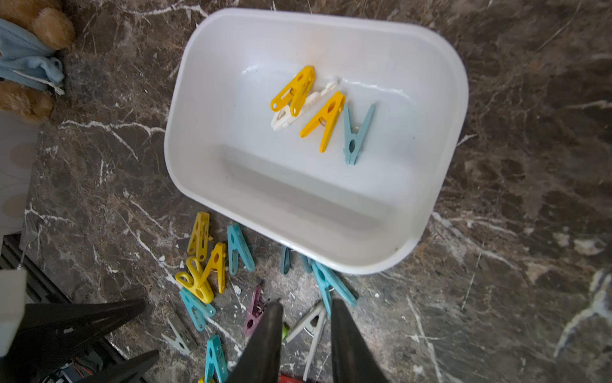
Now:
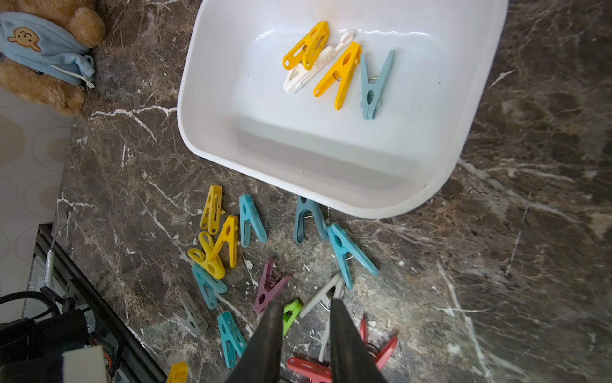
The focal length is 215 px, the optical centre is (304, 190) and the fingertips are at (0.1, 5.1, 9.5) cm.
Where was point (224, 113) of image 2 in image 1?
[211, 143]
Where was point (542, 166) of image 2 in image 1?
[493, 220]
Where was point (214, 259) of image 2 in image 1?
[202, 285]
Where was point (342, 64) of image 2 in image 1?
[327, 112]
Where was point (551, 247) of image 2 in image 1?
[497, 288]
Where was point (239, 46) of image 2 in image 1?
[226, 78]
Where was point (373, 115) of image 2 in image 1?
[355, 161]
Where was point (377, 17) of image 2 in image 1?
[360, 69]
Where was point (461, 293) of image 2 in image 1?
[425, 323]
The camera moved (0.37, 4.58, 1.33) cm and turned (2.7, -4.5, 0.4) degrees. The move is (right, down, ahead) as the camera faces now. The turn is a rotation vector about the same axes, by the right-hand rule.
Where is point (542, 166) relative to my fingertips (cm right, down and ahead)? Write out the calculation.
In image 1: (493, 220)
Lens distortion: small
Without the rotation = (493, 220) rotated by (-2.7, 4.5, -0.4) degrees = (527, 232)
Parallax in y = 232 − 166 = 66 px
Pixels from centre = 232 − 190 = 42 px
Depth = (focal length × move down − pixels from centre × move ahead) ÷ parallax = (215 × 4.58 − 42 × 1.33) ÷ 66 = (984.7 − 55.86) ÷ 66 = 928.84 ÷ 66 = 14.1 cm
Right of the camera ≈ 15.7 cm
Down from the camera ≈ -1.4 cm
Offset = (right, down, depth) − fingertips = (15.7, -1.4, 14.1) − (0.1, 5.1, 9.5) = (15.6, -6.5, 4.6) cm
Would closing now pinch that exact spot? no
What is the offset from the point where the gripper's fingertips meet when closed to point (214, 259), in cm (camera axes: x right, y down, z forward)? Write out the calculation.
In image 1: (202, 285)
Lens distortion: small, but non-square pixels can throw off triangulation
Depth ≈ 25.7 cm
Right of the camera ≈ -10.9 cm
Down from the camera ≈ 7.8 cm
Offset = (right, down, depth) − fingertips = (-10.9, 7.8, 25.7) − (0.1, 5.1, 9.5) = (-11.0, 2.7, 16.2) cm
Would closing now pinch that exact spot? no
